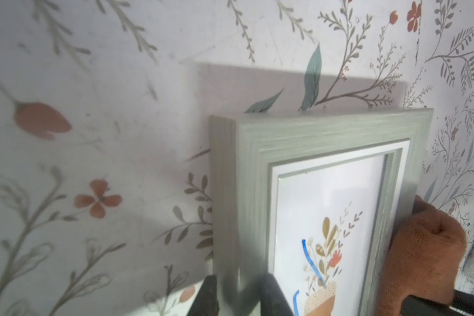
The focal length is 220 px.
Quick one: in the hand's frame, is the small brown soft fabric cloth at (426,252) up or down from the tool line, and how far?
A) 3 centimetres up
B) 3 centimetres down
B

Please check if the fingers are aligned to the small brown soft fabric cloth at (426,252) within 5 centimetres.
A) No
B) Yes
A

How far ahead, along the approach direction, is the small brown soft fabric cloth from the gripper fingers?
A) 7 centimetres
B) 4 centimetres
B

